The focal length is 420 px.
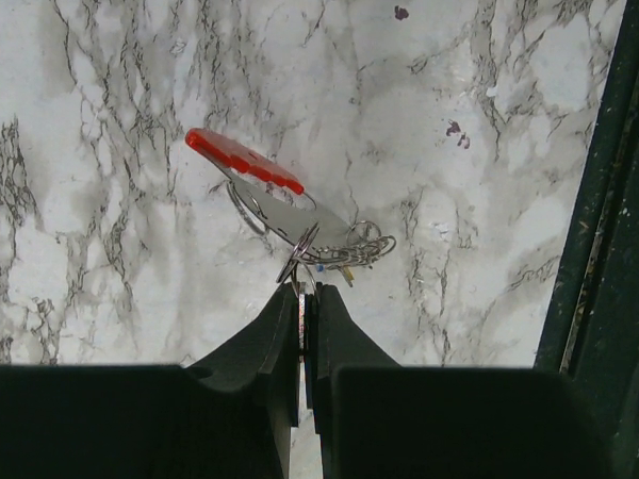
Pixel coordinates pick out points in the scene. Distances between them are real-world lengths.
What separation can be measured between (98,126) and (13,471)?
288 millimetres

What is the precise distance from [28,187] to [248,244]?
0.152 m

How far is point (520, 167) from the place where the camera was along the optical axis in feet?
0.904

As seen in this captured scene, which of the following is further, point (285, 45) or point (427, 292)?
point (427, 292)

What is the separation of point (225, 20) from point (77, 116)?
114 millimetres

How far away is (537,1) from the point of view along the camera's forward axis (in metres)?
0.257

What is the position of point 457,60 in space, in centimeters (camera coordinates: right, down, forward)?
(8.8, -11.5, 26.4)

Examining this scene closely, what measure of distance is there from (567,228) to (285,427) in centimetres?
27.1

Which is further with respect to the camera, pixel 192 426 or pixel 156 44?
pixel 156 44

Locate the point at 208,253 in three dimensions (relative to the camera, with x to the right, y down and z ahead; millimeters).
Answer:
(-76, 10, 288)

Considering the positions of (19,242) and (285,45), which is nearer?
(285,45)

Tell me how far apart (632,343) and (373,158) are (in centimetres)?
23.4

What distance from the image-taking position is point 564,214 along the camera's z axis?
28.1cm

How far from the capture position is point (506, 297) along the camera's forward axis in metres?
0.291

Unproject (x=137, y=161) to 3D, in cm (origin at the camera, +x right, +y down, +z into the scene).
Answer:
(-12.0, -5.2, 27.7)

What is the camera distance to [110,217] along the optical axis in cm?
28.4

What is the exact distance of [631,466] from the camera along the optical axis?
0.312 metres

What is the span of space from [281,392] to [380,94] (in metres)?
0.231

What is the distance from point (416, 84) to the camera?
0.267 m

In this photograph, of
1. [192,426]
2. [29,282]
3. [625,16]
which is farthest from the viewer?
[29,282]

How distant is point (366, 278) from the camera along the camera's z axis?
0.290 metres

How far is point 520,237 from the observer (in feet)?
0.932

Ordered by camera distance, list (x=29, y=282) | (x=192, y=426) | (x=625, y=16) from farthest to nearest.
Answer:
(x=29, y=282) → (x=625, y=16) → (x=192, y=426)
